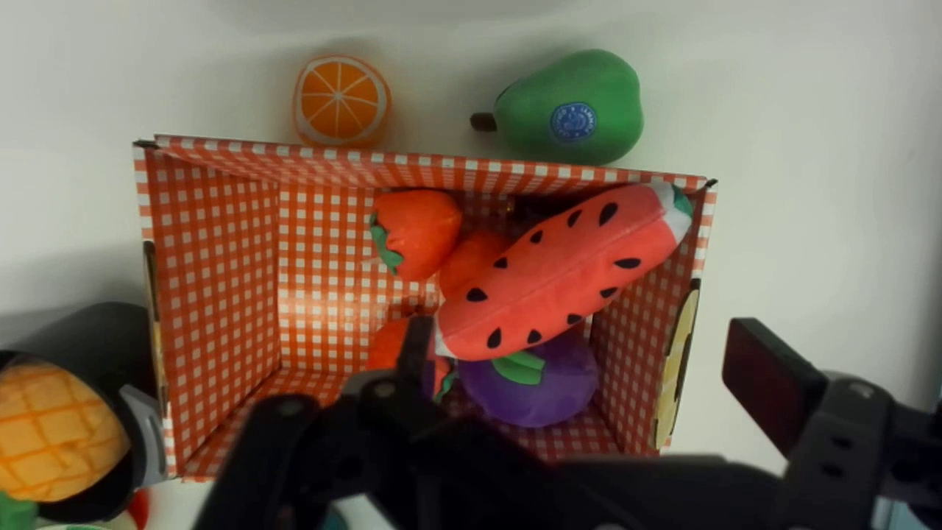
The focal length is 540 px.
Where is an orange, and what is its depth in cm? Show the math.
Location: (340, 101)
Opposite edges: (294, 99), (391, 103)
Span in pixels = √((391 - 294)² + (103 - 99)²) = 97 px
Real span ≈ 5.3 cm
Distance = focal length × real span / span in pixels = 540 × 5.3 / 97 = 29.5 cm
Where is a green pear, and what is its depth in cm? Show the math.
Location: (581, 110)
Opposite edges: (509, 148), (638, 84)
Span in pixels = √((638 - 509)² + (148 - 84)²) = 144 px
Real span ≈ 7.5 cm
Distance = focal length × real span / span in pixels = 540 × 7.5 / 144 = 28.1 cm
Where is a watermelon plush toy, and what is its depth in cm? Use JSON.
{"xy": [559, 272], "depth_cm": 24.7}
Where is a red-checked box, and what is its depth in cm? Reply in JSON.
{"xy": [213, 295], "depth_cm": 29.7}
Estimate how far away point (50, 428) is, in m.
0.289
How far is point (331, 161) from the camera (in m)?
0.246
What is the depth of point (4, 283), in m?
0.363
